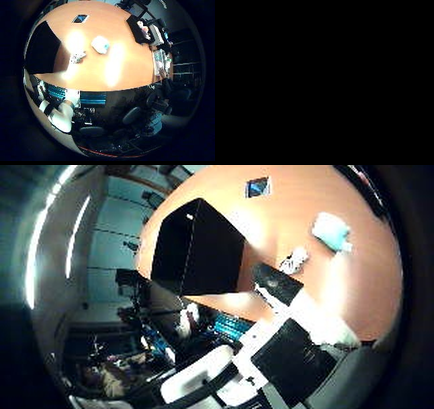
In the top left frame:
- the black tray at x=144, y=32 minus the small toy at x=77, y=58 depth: 24.8 cm
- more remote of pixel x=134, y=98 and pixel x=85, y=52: pixel x=134, y=98
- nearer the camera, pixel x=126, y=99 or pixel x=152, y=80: pixel x=152, y=80
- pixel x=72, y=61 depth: 28.1 cm
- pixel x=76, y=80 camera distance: 31.6 cm
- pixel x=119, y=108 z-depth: 125.7 cm
